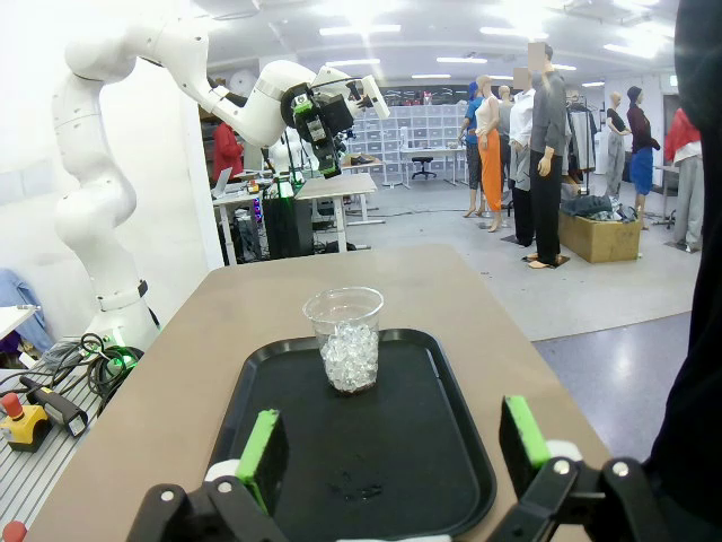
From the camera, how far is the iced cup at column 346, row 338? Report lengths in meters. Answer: 0.422 m
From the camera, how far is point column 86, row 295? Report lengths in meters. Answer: 1.939 m
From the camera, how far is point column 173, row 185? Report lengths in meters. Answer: 1.757 m
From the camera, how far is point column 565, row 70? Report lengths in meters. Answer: 5.490 m
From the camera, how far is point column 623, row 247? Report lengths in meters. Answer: 3.090 m
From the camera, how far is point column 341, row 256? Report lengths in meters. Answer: 0.936 m
